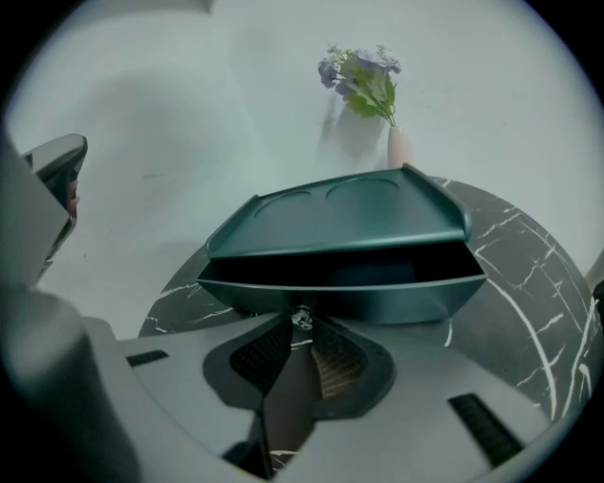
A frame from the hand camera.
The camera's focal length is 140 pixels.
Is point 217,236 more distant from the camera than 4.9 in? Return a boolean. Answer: true
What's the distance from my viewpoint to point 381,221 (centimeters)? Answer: It's roughly 10.1 cm from the lens.
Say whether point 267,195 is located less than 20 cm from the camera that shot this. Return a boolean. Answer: false
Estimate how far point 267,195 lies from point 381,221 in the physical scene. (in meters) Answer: Estimated: 0.197 m.
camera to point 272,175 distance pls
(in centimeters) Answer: Approximately 56.3 cm.
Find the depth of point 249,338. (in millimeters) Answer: I'd estimate 63 mm.
